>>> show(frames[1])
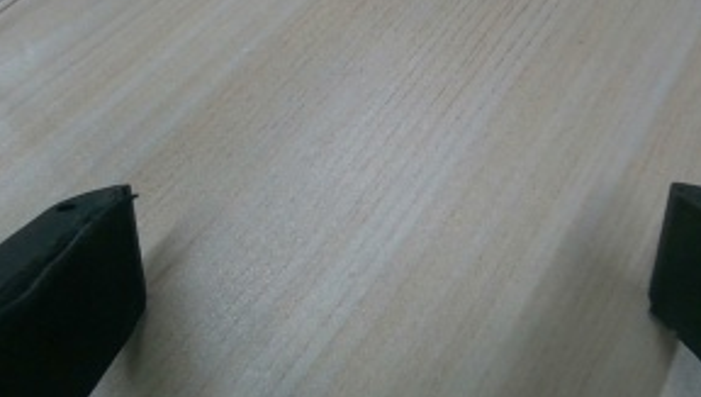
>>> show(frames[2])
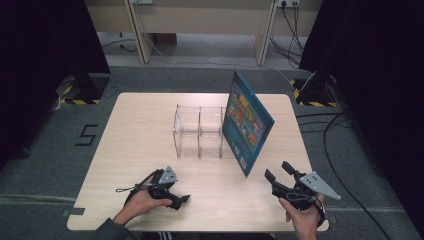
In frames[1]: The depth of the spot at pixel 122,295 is 8.3 cm.
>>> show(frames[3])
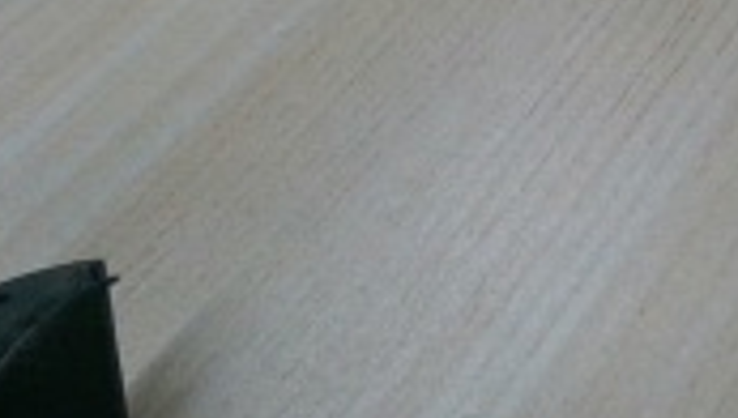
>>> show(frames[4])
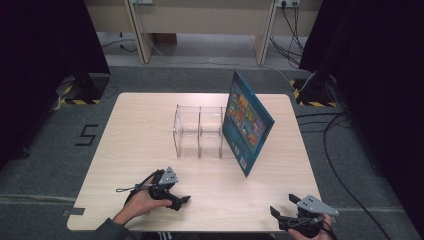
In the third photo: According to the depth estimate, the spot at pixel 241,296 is 11.8 cm from the camera.
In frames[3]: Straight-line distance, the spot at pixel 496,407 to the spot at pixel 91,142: 6.6 cm.
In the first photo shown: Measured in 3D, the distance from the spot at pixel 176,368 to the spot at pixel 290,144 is 5.2 cm.
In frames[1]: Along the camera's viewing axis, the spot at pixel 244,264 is 11.1 cm out.
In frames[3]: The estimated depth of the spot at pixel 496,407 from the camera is 10.7 cm.
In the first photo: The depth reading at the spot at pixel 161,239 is 11.3 cm.
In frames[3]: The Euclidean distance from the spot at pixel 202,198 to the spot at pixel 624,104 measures 5.8 cm.
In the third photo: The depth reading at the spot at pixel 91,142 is 13.2 cm.
